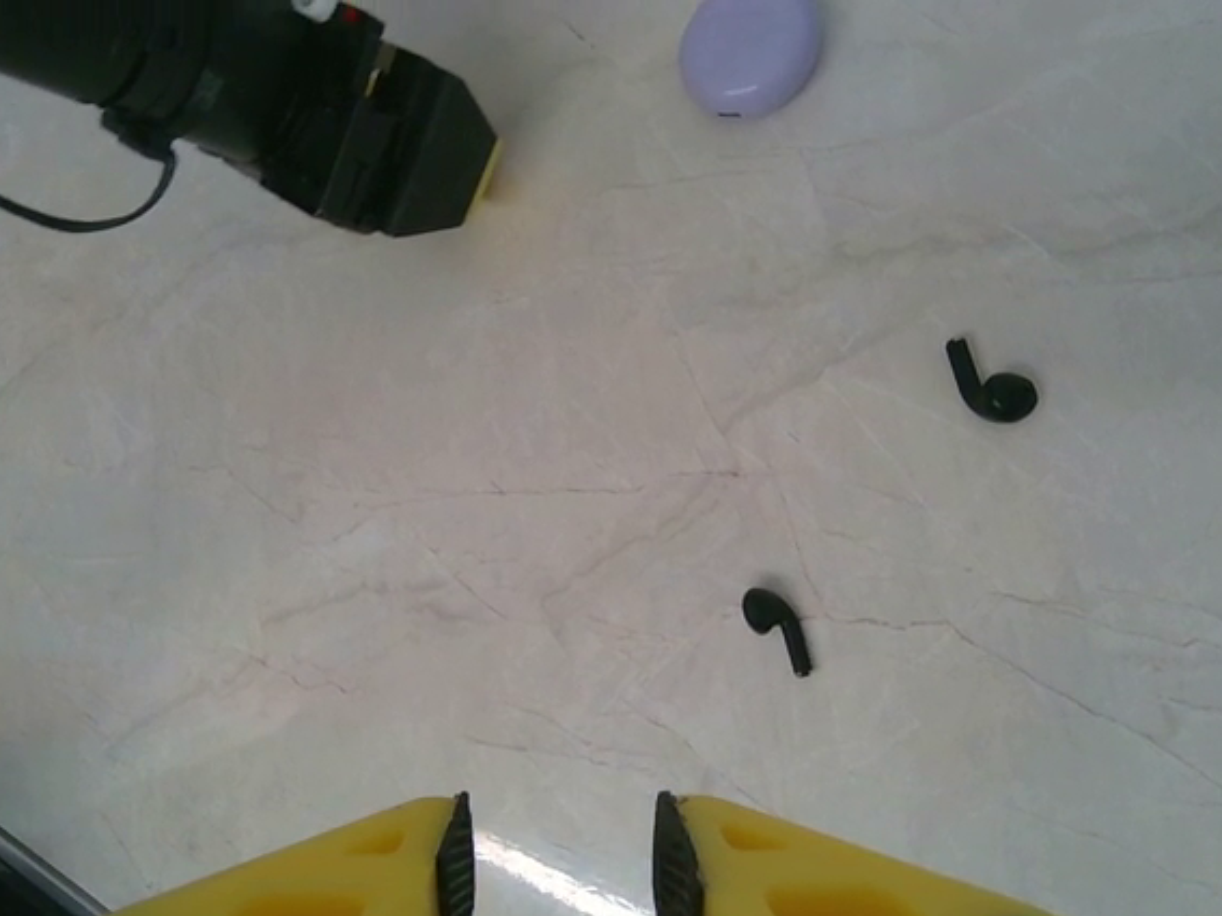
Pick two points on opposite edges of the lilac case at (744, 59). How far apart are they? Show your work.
Physical span: about 4.9 cm
Opposite edges: (679, 59), (817, 59)
Apparent span = 817 - 679 = 138 px
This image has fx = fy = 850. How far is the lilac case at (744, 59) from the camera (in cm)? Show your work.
Depth = focal length * physical span / apparent span = 850 * 4.9 / 138 = 30.2 cm
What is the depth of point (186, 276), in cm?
45.8
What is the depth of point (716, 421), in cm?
30.1
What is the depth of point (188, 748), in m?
0.41
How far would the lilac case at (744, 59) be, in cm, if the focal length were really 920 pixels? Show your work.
Depth = focal length * physical span / apparent span = 920 * 4.9 / 138 = 32.7 cm
